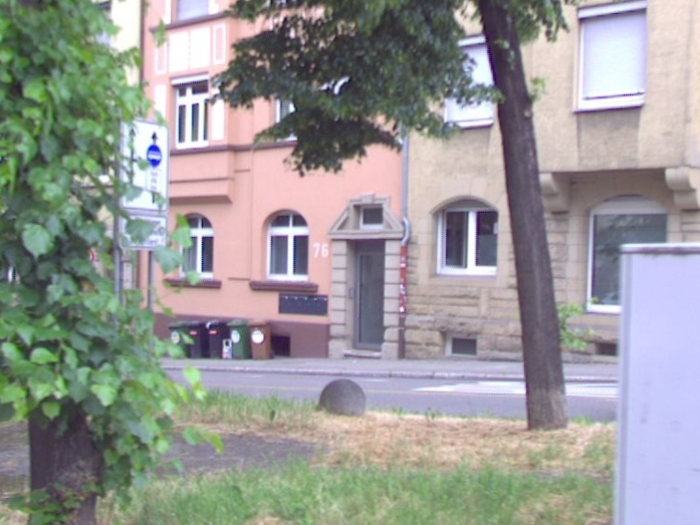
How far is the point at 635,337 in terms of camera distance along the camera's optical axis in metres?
3.19

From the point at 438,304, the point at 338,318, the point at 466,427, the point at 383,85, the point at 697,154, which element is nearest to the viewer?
the point at 383,85

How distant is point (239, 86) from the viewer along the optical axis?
6984mm

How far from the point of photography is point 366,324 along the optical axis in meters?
23.1

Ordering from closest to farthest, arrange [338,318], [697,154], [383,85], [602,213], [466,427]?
[383,85] → [466,427] → [697,154] → [602,213] → [338,318]

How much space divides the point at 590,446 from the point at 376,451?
158cm

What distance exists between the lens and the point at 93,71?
4.16m

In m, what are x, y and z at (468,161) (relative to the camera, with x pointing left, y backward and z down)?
(-2.37, -20.47, -1.98)

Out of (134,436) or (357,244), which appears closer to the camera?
(134,436)

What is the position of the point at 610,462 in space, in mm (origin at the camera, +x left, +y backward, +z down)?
(-1788, -6993, 1342)

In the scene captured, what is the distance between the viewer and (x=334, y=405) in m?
10.0

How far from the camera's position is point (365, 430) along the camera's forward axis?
28.8ft

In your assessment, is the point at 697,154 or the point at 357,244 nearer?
the point at 697,154

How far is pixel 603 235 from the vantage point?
19387 mm

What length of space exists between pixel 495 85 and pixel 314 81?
1.54 meters

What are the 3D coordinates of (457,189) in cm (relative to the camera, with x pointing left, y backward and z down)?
(-217, -2062, -144)

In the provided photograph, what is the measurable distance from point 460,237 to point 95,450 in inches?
575

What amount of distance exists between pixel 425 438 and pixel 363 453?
0.66m

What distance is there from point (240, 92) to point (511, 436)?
3.35 metres

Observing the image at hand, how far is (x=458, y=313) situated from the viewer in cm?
2061

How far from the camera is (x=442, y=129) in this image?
24.8 feet

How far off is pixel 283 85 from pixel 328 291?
52.0 ft

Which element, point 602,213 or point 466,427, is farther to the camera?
point 602,213
